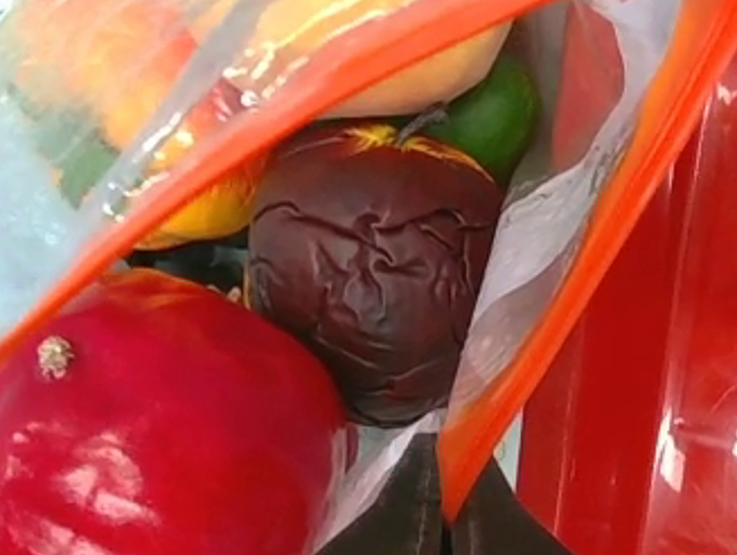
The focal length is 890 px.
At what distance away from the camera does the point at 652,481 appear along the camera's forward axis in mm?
267

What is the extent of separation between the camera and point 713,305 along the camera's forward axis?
0.833ft

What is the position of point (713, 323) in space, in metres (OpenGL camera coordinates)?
(0.103, -0.014, -0.254)

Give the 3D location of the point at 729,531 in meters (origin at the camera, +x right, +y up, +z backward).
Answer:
(0.110, -0.077, -0.256)

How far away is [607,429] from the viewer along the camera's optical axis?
0.230 meters

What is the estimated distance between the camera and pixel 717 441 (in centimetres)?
25.6

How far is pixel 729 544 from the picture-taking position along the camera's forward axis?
0.842 feet

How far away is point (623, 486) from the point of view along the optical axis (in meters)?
0.256

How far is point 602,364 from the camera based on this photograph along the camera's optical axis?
217 millimetres

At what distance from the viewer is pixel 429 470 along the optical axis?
12.1 cm

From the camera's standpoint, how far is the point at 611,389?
0.744ft
